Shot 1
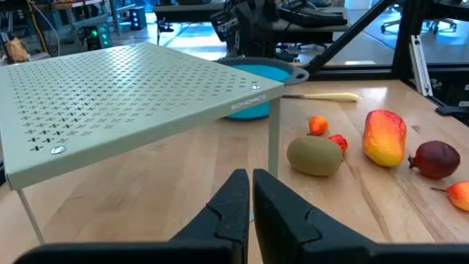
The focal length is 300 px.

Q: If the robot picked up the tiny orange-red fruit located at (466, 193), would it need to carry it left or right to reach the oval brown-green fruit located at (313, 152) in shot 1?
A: Left
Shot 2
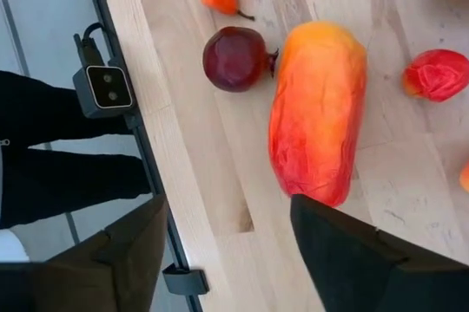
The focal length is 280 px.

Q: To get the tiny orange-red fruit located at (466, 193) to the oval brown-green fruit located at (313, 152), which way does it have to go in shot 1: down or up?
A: Up
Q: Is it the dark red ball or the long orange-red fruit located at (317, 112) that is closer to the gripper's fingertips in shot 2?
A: The long orange-red fruit
